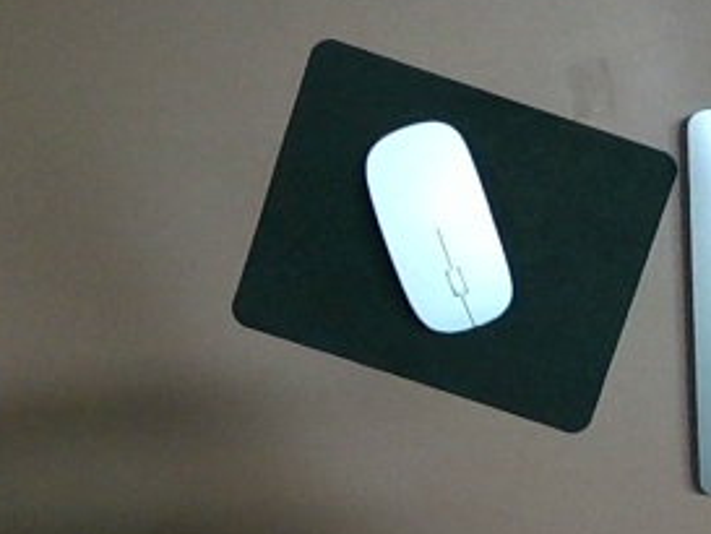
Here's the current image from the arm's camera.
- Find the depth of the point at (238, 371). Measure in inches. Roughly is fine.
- It's about 23 in away.
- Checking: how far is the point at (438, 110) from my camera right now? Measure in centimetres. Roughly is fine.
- I'd estimate 55 cm.
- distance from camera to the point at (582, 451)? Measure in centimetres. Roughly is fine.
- The point at (582, 451) sits about 54 cm away.
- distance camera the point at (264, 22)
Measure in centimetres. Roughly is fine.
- 56 cm, roughly.
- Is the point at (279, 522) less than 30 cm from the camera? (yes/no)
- no
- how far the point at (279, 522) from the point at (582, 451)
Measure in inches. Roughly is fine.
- That's roughly 7 in.
